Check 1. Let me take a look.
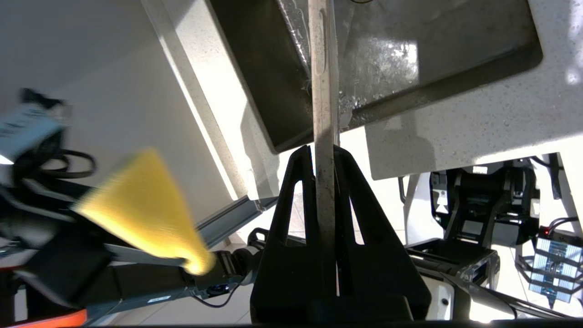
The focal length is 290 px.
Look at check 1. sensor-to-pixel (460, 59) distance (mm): 532
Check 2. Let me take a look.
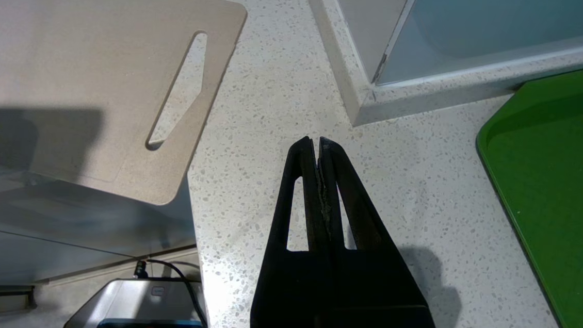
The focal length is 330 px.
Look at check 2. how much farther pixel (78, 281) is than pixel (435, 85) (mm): 776
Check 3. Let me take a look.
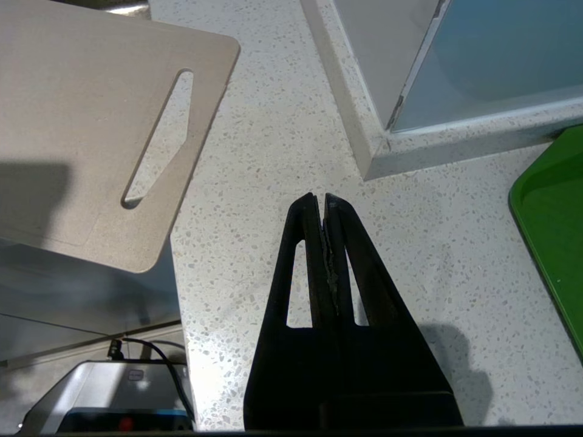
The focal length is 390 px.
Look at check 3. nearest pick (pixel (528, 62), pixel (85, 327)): pixel (528, 62)
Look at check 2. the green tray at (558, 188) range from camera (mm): 304
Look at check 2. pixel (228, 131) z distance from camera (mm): 316
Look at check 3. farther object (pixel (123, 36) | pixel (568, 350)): pixel (123, 36)
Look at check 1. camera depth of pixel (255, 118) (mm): 680
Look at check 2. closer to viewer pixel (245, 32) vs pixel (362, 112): pixel (362, 112)
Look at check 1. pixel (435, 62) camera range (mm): 566
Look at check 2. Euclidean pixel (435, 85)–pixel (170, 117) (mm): 244
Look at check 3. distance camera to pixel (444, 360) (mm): 272
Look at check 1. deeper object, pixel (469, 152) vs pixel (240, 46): pixel (240, 46)
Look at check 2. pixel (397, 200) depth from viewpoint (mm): 295
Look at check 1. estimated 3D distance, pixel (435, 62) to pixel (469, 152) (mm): 261
